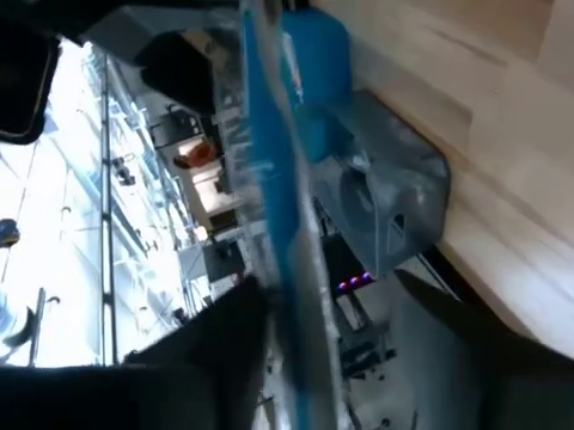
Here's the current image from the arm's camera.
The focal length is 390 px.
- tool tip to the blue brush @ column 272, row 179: 39 mm
